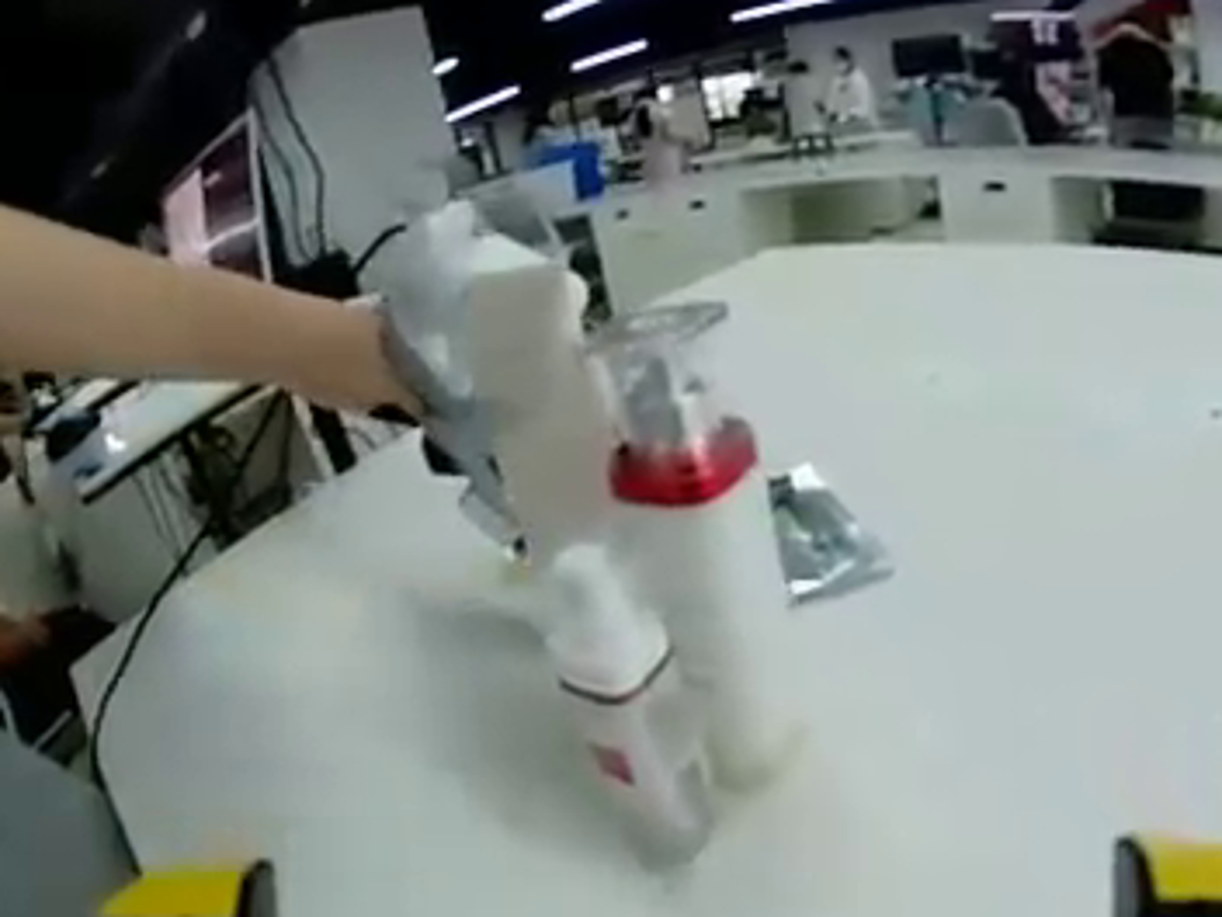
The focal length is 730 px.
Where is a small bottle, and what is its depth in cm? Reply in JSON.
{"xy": [637, 713], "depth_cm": 19.9}
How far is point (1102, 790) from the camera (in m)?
0.213
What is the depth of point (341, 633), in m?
0.407
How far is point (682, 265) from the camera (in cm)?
277.7
